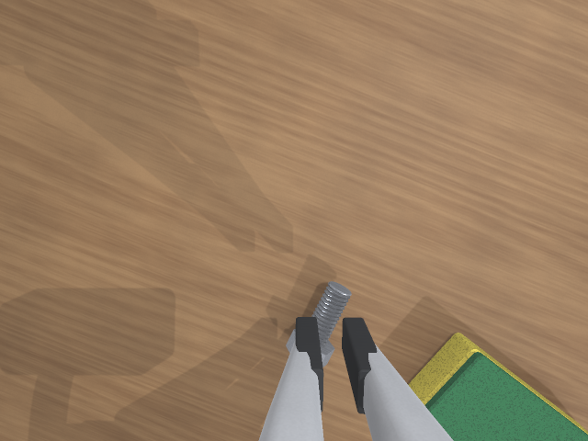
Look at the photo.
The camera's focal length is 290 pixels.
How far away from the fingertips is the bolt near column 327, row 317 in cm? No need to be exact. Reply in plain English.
Estimated at 3 centimeters.
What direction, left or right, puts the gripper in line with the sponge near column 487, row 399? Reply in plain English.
Right for the sponge near column 487, row 399.
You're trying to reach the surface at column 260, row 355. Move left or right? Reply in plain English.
Hmm, left.
